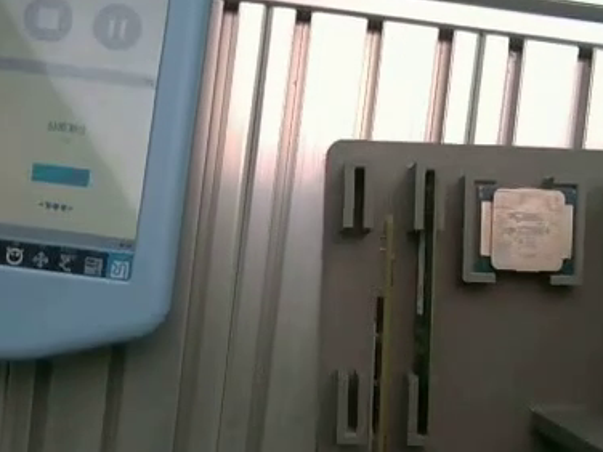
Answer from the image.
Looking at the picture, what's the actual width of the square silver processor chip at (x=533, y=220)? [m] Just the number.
0.044

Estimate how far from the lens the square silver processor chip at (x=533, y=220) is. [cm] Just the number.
33.1

